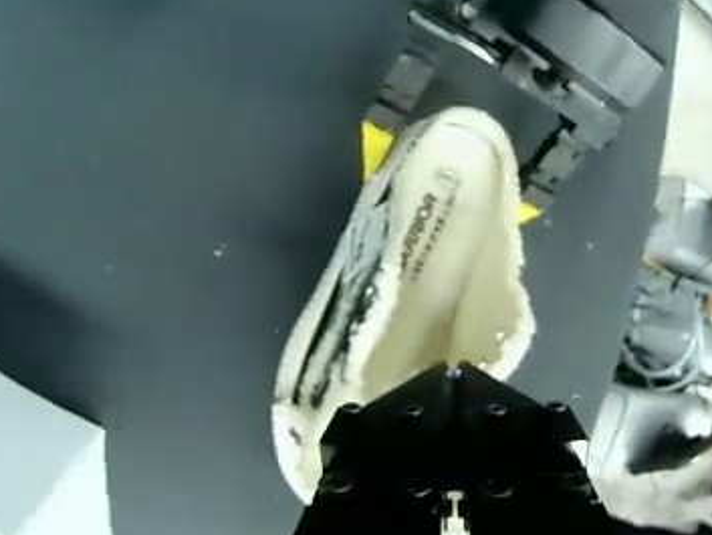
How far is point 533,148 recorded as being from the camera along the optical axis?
0.948 ft

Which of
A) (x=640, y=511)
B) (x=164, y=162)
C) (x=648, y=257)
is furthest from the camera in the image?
(x=640, y=511)

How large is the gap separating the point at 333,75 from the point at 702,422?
139.0 cm

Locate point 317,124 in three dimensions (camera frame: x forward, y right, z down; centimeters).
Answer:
(26.2, -2.7, -9.0)

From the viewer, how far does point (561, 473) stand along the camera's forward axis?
0.068m

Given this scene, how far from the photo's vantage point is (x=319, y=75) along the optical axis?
0.853ft

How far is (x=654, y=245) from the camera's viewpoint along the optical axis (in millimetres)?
846

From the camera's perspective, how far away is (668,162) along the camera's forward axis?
1.198 m

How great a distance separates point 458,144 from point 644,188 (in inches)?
8.52

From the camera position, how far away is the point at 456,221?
23.8 cm

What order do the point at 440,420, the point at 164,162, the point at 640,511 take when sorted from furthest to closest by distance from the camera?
the point at 640,511
the point at 164,162
the point at 440,420

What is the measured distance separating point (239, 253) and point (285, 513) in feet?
0.616

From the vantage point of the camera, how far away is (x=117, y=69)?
0.235 meters

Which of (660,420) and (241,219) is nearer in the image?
(241,219)

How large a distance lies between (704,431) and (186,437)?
139.6 centimetres

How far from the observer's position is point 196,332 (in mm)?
258

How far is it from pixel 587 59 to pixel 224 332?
0.250 meters

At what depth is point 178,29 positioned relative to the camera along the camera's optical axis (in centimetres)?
24.0

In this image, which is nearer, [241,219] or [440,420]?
[440,420]

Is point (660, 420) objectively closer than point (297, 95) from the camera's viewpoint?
No

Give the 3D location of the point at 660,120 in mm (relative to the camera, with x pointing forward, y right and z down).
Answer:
(314, 287, -138)

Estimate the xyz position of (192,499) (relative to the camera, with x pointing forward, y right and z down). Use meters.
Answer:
(0.262, -0.127, 0.168)

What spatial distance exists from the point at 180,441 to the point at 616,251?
0.367 metres
